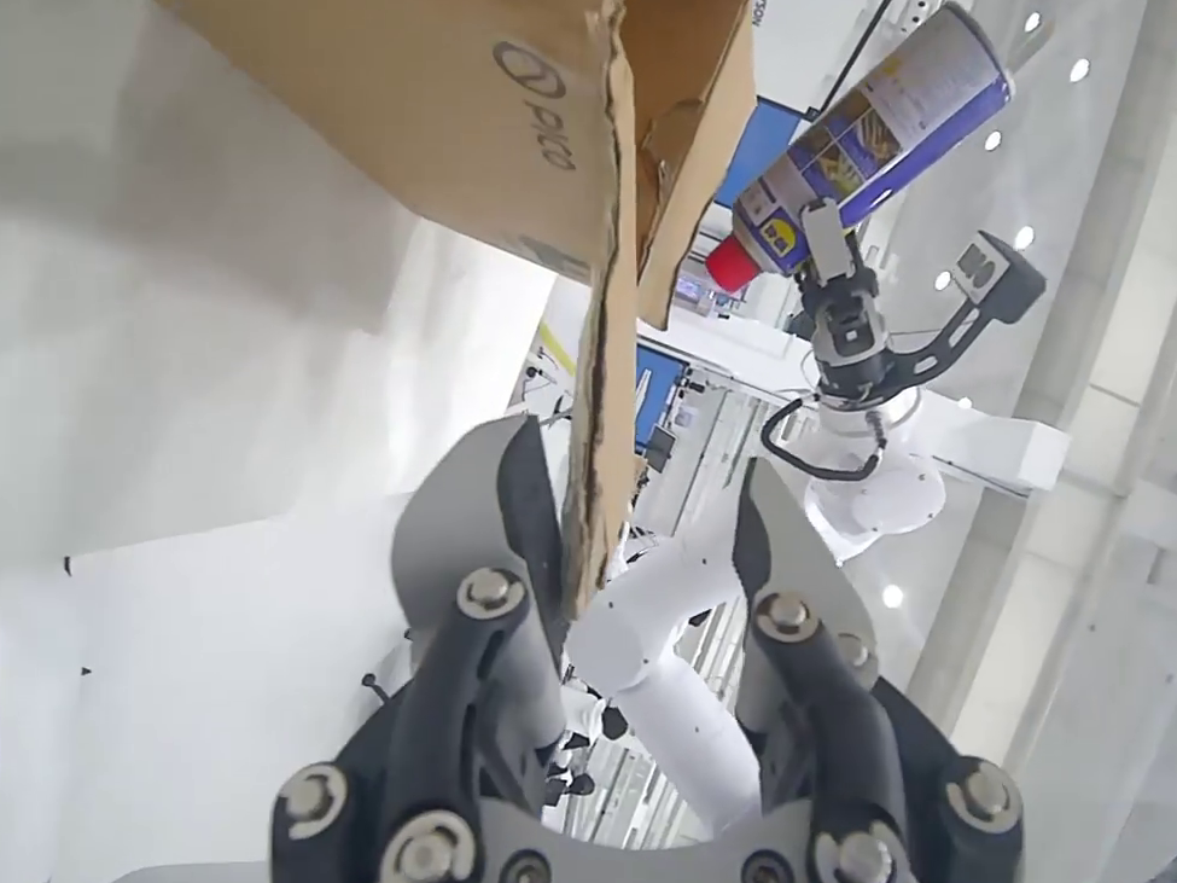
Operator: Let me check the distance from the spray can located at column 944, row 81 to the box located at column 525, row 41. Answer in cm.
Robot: 28 cm
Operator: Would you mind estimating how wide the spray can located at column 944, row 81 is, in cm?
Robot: 6 cm
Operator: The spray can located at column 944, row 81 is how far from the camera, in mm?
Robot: 294 mm
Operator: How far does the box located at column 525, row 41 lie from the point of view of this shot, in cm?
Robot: 12 cm
